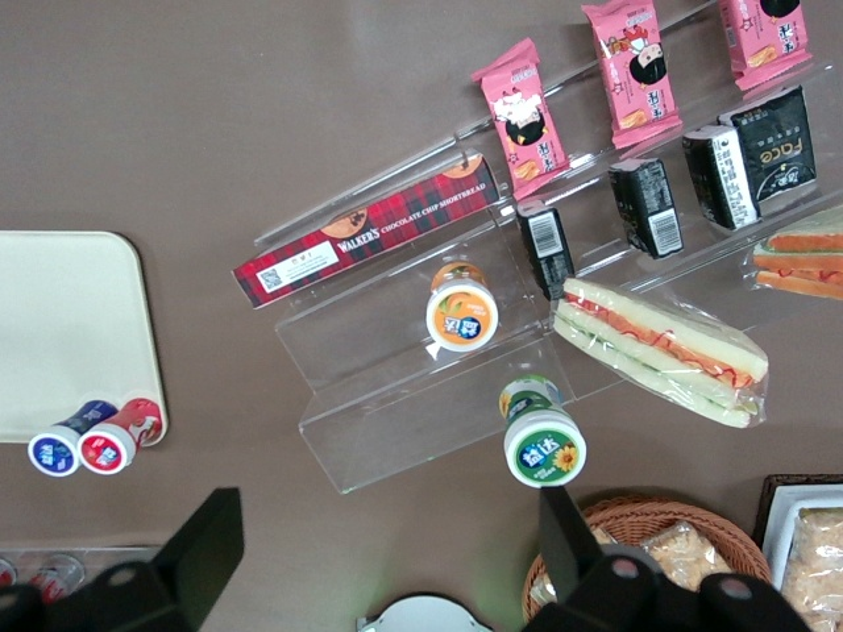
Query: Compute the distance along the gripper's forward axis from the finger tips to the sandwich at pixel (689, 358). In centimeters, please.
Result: 17.5
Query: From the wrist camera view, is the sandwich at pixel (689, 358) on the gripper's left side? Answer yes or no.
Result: No
